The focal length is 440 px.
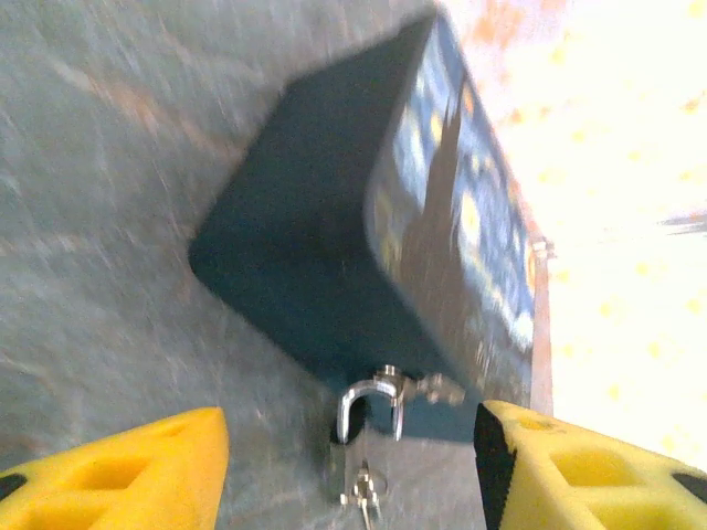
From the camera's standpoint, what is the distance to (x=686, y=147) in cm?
58.4

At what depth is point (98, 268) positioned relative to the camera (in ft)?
0.407

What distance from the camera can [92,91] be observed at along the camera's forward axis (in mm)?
128

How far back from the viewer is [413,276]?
125 mm

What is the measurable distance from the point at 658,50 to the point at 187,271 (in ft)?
1.829

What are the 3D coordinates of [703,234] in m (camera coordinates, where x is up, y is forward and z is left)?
(0.051, 0.702, -0.579)

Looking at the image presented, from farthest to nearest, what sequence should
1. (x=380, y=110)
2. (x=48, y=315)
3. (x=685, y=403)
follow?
(x=685, y=403), (x=380, y=110), (x=48, y=315)

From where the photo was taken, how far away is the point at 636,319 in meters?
0.722

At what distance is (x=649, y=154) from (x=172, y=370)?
694mm

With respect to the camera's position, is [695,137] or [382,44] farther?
[695,137]

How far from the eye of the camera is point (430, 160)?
0.144 metres

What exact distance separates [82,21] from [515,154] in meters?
0.612

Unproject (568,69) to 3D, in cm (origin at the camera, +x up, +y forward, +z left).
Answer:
(23.0, 50.2, -25.7)

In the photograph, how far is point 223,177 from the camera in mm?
167

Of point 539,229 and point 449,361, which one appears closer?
point 449,361

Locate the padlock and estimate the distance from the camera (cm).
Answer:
(345, 455), 19.1 cm

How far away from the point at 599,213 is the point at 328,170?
0.759 m

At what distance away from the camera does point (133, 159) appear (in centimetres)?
13.6
